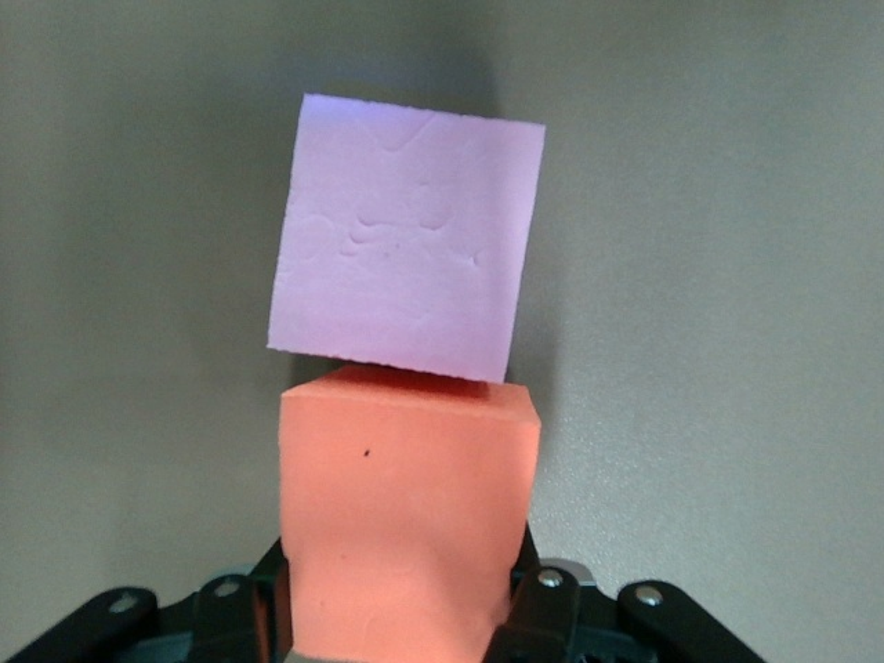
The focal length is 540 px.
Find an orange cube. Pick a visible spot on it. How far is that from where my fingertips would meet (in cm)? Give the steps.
Where the fingertips would meet: at (410, 528), depth: about 16.4 cm
Orange cube: at (408, 513), depth: about 11.8 cm
Forward = object depth - fingertip depth = 11.8 - 16.4 = -4.6 cm
Right of the fingertips: about 0.3 cm
Down from the fingertips: about -2.0 cm
Distance = sqrt(forward^2 + right^2 + down^2) = sqrt((-4.6)^2 + 0.3^2 + (-2.0)^2) = 5.0 cm
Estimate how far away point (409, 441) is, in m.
0.12
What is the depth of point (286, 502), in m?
0.12
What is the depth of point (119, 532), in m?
0.20
